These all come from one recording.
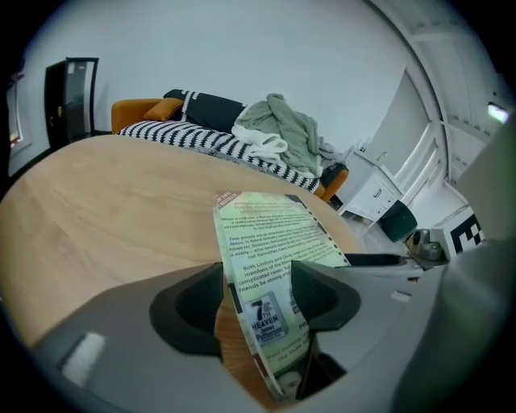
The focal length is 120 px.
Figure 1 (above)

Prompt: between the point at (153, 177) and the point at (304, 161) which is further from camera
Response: the point at (304, 161)

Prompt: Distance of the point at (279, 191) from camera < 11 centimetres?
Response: no

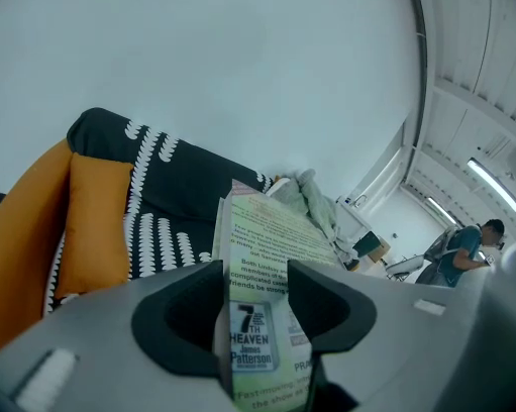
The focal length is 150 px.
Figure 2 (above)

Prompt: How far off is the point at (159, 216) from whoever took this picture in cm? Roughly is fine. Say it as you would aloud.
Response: fifty-four centimetres

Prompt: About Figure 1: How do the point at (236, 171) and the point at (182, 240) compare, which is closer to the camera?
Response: the point at (182, 240)

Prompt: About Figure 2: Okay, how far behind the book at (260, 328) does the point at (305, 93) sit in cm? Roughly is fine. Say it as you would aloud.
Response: fifty-one centimetres

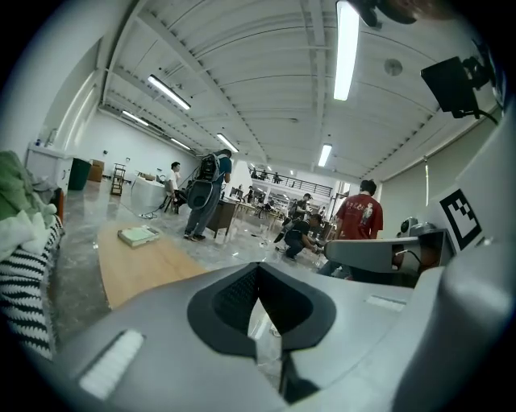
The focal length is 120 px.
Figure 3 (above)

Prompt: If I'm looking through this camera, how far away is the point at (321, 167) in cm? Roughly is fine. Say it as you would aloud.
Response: three hundred ninety-seven centimetres

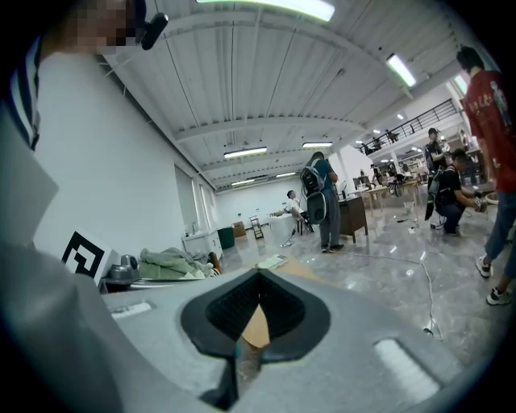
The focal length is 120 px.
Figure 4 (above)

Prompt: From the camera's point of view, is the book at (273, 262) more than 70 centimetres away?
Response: yes

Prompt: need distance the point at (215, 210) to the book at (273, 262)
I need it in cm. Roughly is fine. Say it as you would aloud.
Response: four hundred six centimetres

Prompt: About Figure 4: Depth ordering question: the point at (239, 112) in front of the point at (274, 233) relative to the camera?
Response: yes

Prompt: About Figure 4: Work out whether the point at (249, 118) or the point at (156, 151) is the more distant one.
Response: the point at (249, 118)

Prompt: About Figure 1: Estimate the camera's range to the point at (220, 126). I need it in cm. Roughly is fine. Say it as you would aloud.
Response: ninety-eight centimetres

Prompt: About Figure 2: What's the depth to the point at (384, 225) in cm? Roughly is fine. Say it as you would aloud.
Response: four hundred thirty-three centimetres

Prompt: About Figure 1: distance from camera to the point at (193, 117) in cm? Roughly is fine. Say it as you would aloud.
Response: eighty-nine centimetres

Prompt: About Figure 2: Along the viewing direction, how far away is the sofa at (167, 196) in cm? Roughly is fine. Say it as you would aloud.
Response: fifty-two centimetres

